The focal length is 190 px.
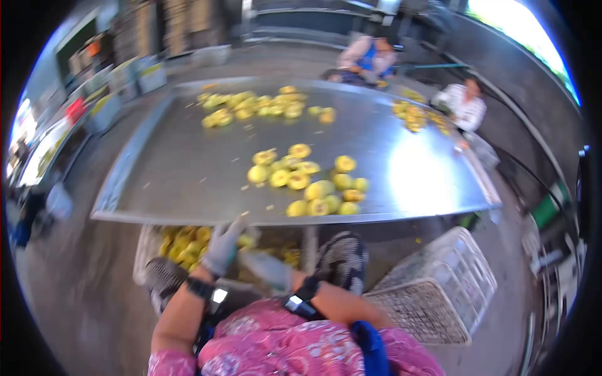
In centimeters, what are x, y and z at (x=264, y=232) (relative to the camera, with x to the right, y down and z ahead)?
(-16.9, 18.6, 93.0)

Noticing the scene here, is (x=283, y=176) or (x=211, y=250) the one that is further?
(x=283, y=176)

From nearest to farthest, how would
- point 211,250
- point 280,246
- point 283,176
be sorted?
point 211,250, point 283,176, point 280,246

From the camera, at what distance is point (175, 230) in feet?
2.355

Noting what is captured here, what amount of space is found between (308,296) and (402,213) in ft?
1.681

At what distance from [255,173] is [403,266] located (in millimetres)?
749

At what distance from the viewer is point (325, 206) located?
583 mm

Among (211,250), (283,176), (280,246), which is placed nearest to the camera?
(211,250)

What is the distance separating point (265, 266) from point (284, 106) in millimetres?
799

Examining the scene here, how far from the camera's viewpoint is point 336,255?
46.0cm

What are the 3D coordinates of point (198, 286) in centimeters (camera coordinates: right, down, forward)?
(-19.6, 17.8, 30.7)

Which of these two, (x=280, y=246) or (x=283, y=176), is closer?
(x=283, y=176)

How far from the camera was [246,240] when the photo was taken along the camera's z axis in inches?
15.30

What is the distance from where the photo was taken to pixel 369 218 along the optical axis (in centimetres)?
61.3

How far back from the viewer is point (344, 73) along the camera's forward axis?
124.9cm

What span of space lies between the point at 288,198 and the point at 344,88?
1.395 meters

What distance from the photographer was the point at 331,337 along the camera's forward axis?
0.750 ft

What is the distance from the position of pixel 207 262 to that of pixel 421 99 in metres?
2.069

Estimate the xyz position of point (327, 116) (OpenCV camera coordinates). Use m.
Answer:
(0.151, -0.409, 0.944)

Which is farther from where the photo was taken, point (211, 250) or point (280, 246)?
point (280, 246)

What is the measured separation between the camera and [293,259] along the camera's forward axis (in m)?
0.884

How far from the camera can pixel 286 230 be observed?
0.906 meters

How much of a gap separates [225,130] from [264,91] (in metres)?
0.505
